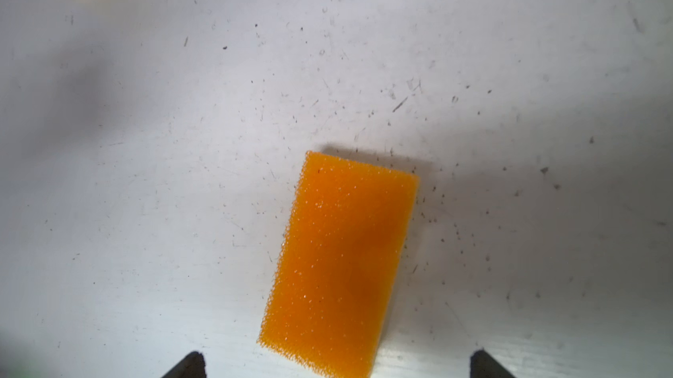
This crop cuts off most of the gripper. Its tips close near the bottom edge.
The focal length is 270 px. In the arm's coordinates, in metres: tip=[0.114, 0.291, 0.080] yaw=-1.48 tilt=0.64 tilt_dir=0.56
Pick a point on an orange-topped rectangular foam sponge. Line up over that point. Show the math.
Orange-topped rectangular foam sponge: at (353, 201)
Going straight down, the gripper lands at: (367, 319)
Error right in the image ≈ -0.007 m
Error up in the image ≈ 0.060 m
Image right, in the arm's axes = (cos(yaw), sin(yaw)) = (cos(-1.48), sin(-1.48)) = (0.091, -0.996)
Image up, in the arm's axes = (-sin(yaw), cos(yaw)) = (0.996, 0.091)
Move = error right · image right + error up · image up = -0.007 · (0.091, -0.996) + 0.060 · (0.996, 0.091) = (0.059, 0.012) m
Goal = tip + move = (0.114, 0.291) + (0.059, 0.012) = (0.173, 0.303) m
Distance to move = √(0.059² + 0.012²) = 0.060 m
Lined up before moving (within 0.02 m)? 0.060 ≥ 0.02, so no
